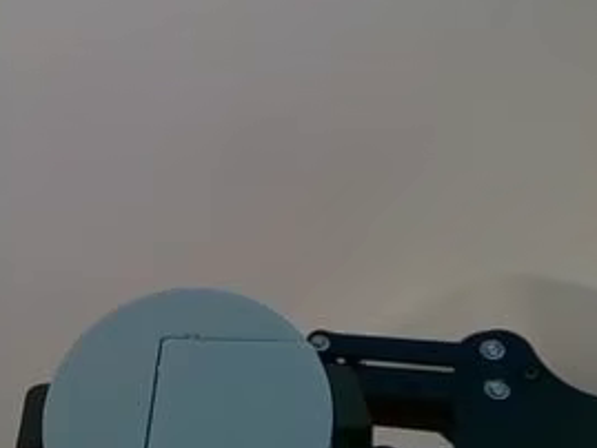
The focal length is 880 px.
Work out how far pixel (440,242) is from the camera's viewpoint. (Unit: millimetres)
about 643 mm
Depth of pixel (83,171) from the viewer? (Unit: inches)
about 17.7 in
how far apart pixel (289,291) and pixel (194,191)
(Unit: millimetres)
about 100 mm
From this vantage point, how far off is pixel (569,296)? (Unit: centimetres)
about 58.6 cm
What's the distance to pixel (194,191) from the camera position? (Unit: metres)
about 0.498 m
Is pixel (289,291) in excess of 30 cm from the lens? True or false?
true
